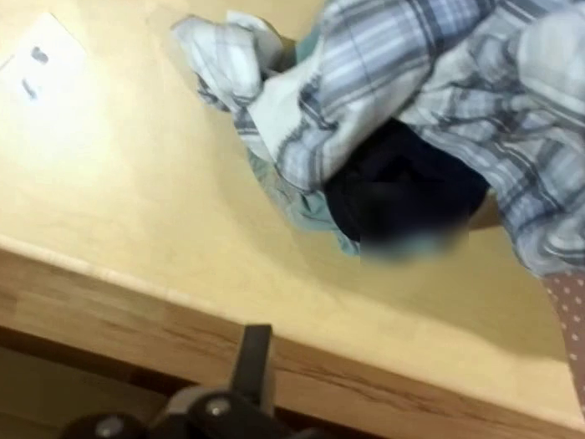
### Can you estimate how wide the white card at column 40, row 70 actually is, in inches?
3.5 in

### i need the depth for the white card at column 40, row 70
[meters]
0.645 m

